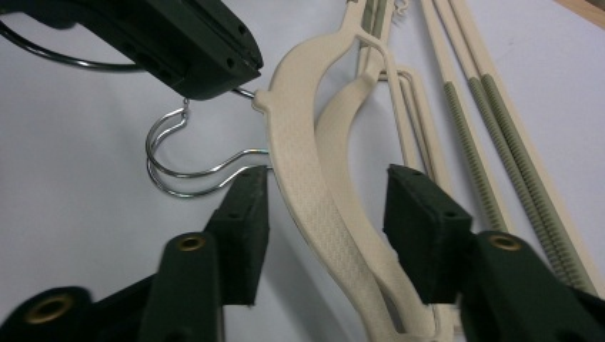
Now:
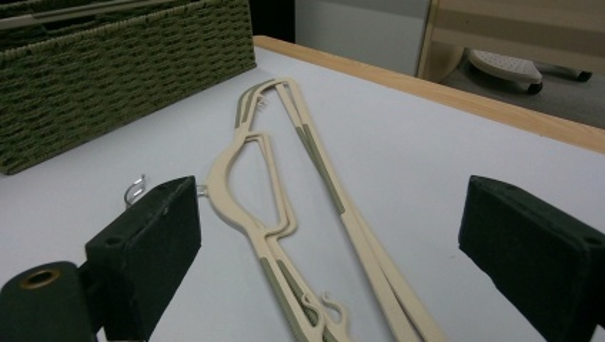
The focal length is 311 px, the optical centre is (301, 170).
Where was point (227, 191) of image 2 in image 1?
[345, 180]
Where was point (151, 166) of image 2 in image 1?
hidden
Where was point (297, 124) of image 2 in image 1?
[470, 72]
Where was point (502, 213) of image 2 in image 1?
on the gripper
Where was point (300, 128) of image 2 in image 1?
[476, 82]
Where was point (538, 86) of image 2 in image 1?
out of view
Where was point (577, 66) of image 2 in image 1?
out of view
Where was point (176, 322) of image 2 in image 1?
out of view
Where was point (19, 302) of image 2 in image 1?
on the gripper
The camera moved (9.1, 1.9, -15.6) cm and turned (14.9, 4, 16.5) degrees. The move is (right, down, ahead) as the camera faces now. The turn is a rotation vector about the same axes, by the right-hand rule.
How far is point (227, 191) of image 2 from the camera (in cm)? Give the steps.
Same point in image 1: (345, 180)
Lens distortion: small
With the camera's turn undone = (345, 180) rotated by (-14.9, -4, -16.5) degrees = (337, 252)
Disparity in x = 337 − 227 = 110 px
Pixels from centre = 337 − 301 = 36 px
Depth = (focal length × move right − pixels from centre × move ahead) / disparity = (311 × 9.1 − 36 × (-15.6)) / 110 = (2830.1 − (-561.6)) / 110 = 3391.7 / 110 = 30.8 cm
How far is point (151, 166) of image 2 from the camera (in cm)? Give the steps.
Same point in image 1: hidden, so can't triangulate
Estimated depth ≈ 35.0 cm
